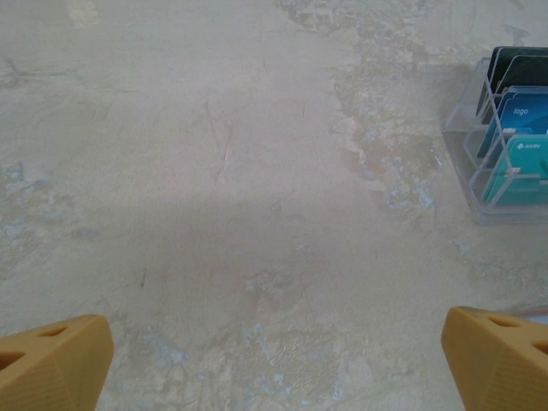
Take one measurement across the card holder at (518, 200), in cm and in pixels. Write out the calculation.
Actual span ≈ 12.3 cm
Opposite edges: (466, 86), (519, 223)
Apparent span = √((519 - 466)² + (223 - 86)²) = 147 px
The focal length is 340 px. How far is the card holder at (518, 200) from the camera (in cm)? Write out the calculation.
Distance from the camera = focal length × actual span / apparent span = 340 × 12.3 / 147 = 28.4 cm
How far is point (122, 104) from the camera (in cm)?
28.5
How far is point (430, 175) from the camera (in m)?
0.286
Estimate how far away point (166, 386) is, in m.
0.198
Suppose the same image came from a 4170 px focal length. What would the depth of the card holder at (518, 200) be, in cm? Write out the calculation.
Distance from the camera = focal length × actual span / apparent span = 4170 × 12.3 / 147 = 348.9 cm
